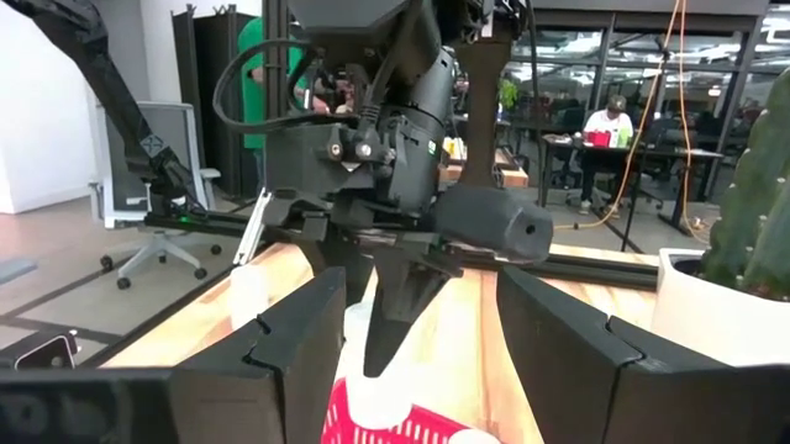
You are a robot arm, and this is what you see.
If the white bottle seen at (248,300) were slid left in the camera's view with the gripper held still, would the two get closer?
no

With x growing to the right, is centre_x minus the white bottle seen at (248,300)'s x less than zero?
no

